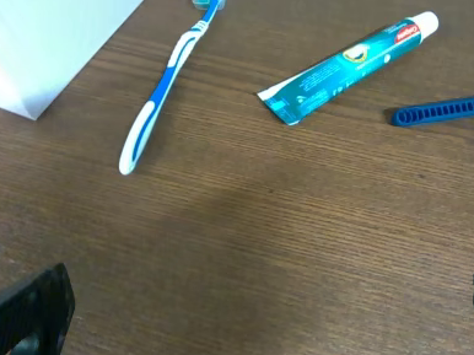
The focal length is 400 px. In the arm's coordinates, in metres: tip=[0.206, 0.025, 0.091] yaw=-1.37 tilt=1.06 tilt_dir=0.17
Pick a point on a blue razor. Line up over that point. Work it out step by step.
Blue razor: at (442, 111)
Spot straight below the gripper: (251, 351)
Gap right in the picture ≈ 0.120 m
Gap up in the picture ≈ 0.139 m
Picture right, in the arm's axes = (cos(yaw), sin(yaw)) = (cos(-1.37), sin(-1.37)) = (0.199, -0.980)
Picture up, in the arm's axes = (-sin(yaw), cos(yaw)) = (0.980, 0.199)
Move = gap right × picture right + gap up × picture up = 0.120 × (0.199, -0.980) + 0.139 × (0.980, 0.199) = (0.160, -0.090) m
Target = tip + move = (0.206, 0.025) + (0.160, -0.090) = (0.366, -0.065) m
Distance to move = √(0.160² + (-0.090)²) = 0.184 m
Lined up before moving (within 0.02 m)? 0.184 ≥ 0.02, so no
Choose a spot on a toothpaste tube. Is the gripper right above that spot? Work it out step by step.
Toothpaste tube: at (311, 89)
Spot straight below the gripper: (251, 351)
Gap right in the picture ≈ 0.034 m
Gap up in the picture ≈ 0.149 m
Picture right, in the arm's axes = (cos(yaw), sin(yaw)) = (cos(-1.37), sin(-1.37)) = (0.199, -0.980)
Picture up, in the arm's axes = (-sin(yaw), cos(yaw)) = (0.980, 0.199)
Move = gap right × picture right + gap up × picture up = 0.034 × (0.199, -0.980) + 0.149 × (0.980, 0.199) = (0.153, -0.004) m
Target = tip + move = (0.206, 0.025) + (0.153, -0.004) = (0.359, 0.021) m
Distance to move = √(0.153² + (-0.004)²) = 0.153 m
Lined up (within 0.02 m)? 0.153 ≥ 0.02, so no
